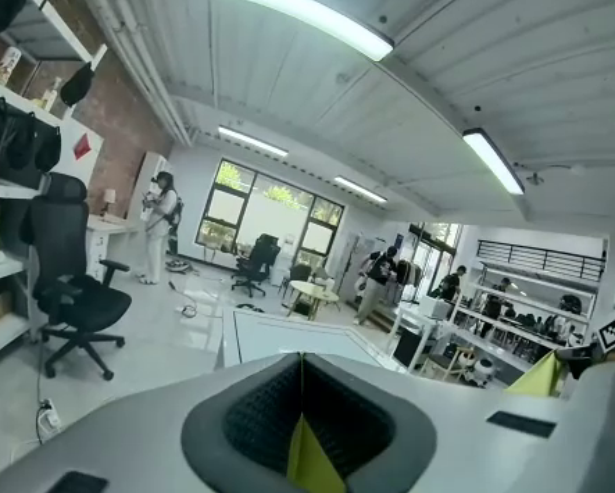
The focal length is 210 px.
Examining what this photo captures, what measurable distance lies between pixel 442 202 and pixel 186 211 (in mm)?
8767

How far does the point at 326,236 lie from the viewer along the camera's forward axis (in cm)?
817.0

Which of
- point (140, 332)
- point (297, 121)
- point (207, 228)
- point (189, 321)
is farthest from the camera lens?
point (207, 228)

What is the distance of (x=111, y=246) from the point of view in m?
3.406

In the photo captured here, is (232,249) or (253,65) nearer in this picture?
(253,65)

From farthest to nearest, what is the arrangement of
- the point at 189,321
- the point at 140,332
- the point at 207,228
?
1. the point at 207,228
2. the point at 189,321
3. the point at 140,332

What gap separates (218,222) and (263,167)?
2.629 meters

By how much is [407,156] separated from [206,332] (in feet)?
17.580

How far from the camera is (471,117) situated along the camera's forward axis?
248.6cm

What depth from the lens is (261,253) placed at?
215.68 inches

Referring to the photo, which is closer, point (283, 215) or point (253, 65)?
point (253, 65)

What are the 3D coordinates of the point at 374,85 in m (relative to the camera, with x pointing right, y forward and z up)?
(0.996, 2.725, 2.453)

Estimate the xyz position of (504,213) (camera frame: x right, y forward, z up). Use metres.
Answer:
(5.541, 4.691, 0.983)

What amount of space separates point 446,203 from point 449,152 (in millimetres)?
3037

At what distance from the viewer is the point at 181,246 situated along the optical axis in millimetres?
7161

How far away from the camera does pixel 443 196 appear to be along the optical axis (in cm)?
565.9

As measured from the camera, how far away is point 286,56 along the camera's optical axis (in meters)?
2.595

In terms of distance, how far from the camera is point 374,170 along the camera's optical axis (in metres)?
5.650

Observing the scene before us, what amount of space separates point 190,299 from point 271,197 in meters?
4.868

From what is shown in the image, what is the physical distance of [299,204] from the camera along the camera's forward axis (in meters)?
7.985

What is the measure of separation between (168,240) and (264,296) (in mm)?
2961

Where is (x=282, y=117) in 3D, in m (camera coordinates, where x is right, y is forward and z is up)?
(-0.584, 4.520, 3.000)

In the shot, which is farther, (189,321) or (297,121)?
(297,121)
